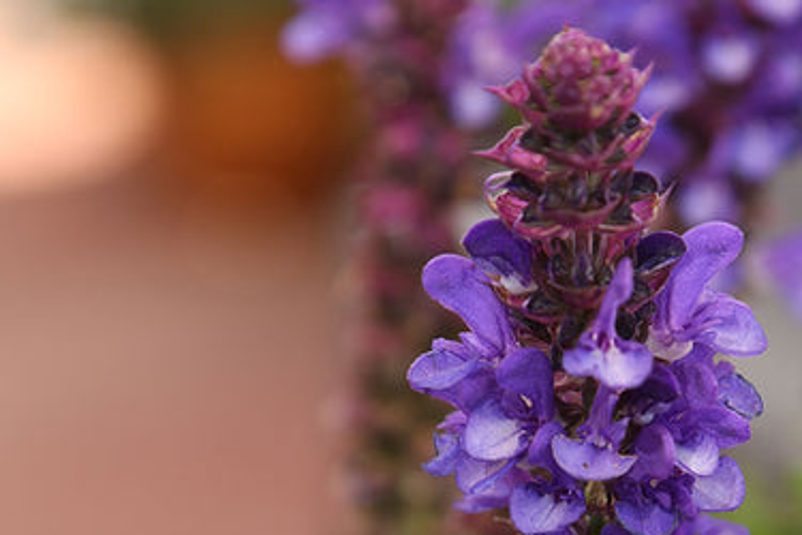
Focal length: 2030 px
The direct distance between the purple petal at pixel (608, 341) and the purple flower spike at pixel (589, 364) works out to 0.2 in.
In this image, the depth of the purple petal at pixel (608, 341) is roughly 8.3 in.
